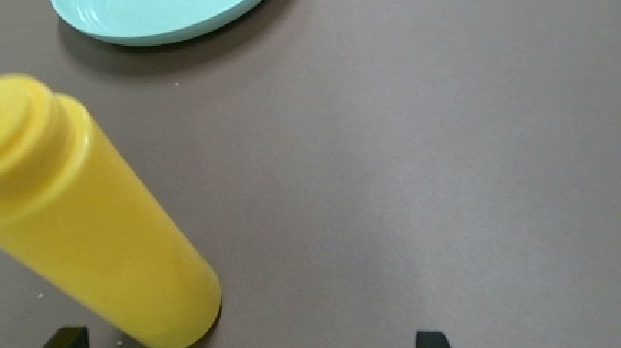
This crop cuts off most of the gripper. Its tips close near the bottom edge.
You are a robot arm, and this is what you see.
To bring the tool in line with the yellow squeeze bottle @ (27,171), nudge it left.
